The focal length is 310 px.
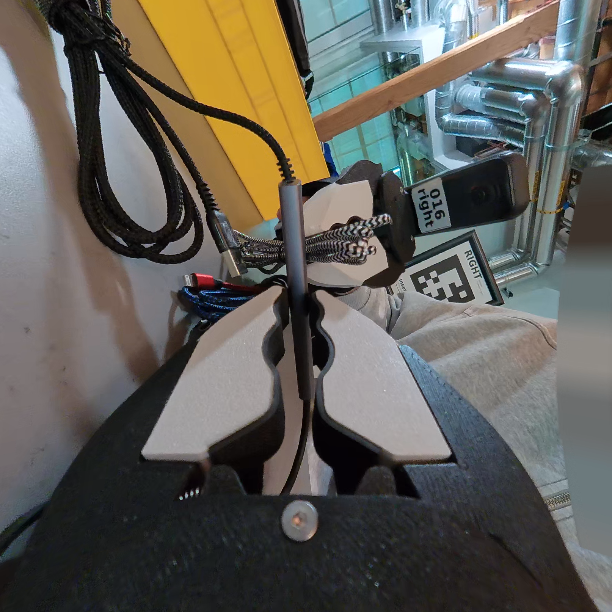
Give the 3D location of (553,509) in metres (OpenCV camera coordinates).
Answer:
(0.201, 0.165, 0.245)

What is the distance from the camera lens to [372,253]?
0.453 ft

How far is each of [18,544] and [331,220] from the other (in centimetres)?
17.3

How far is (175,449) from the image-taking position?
6.4cm

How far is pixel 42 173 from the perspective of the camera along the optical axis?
0.104m

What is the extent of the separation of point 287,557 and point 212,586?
0.011 metres

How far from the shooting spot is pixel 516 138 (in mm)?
2854

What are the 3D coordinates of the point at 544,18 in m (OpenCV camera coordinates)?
(1.754, -2.114, 2.300)

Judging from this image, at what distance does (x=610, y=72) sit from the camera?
8.272 feet

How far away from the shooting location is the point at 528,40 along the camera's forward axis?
2.374 m

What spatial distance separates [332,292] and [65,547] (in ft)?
0.652

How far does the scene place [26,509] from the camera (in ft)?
0.219

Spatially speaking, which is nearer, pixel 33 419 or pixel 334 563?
pixel 334 563

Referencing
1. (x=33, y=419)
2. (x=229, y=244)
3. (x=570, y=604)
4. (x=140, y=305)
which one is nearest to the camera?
(x=570, y=604)

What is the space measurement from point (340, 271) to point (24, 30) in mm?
168

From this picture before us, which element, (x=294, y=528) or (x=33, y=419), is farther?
(x=33, y=419)

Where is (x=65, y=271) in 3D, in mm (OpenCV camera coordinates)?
(-77, -11, 98)

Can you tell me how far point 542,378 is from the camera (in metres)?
0.319

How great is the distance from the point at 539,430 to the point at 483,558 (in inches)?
12.44

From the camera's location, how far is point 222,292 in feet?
0.526

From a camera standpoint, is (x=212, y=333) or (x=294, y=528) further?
(x=212, y=333)

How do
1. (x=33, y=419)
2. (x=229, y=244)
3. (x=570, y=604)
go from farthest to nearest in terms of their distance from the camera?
(x=229, y=244) → (x=33, y=419) → (x=570, y=604)

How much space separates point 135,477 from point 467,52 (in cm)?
329.8
